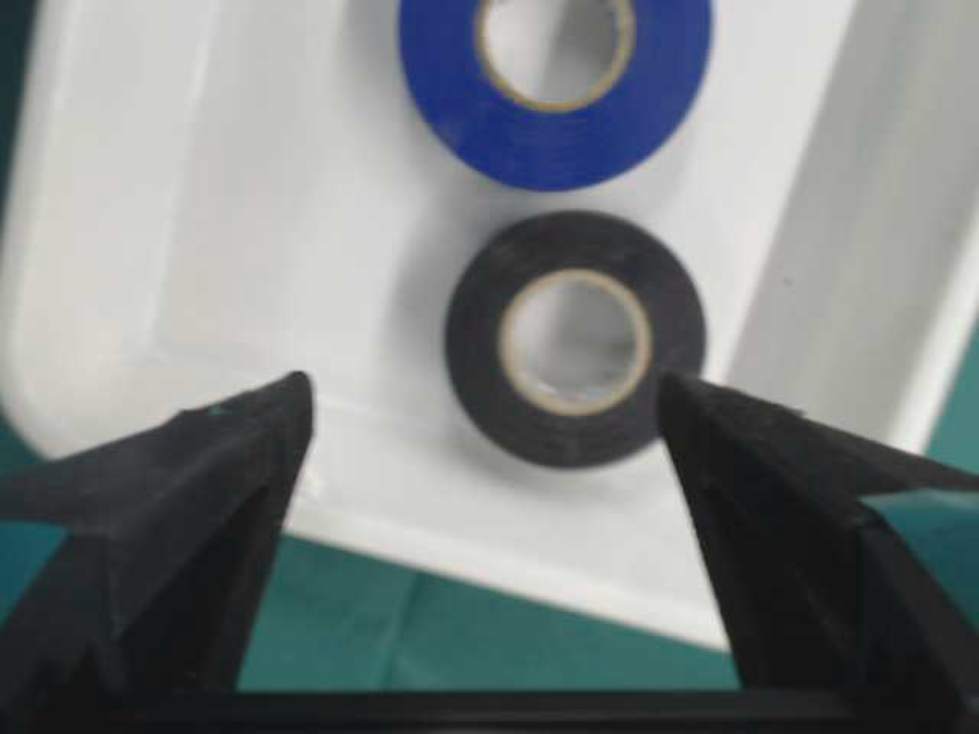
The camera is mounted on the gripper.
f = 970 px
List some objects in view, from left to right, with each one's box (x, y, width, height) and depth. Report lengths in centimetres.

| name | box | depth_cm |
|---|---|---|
| white plastic tray | [0, 0, 979, 645] | 26.0 |
| blue tape roll | [399, 0, 312, 191] | 23.5 |
| black tape roll | [445, 211, 260, 257] | 23.3 |

